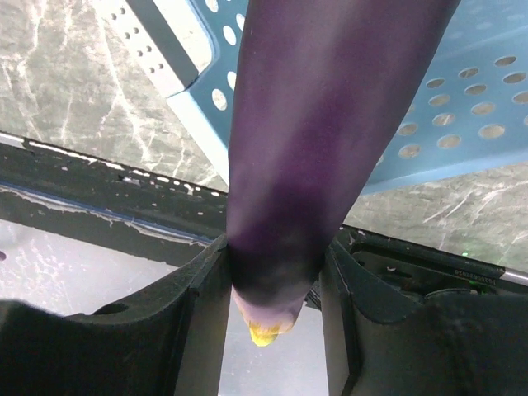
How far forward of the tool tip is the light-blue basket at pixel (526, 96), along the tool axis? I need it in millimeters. Approximately 34 millimeters
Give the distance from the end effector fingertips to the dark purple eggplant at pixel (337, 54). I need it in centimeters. Approximately 9.1 centimeters
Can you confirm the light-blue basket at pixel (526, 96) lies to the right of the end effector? Yes
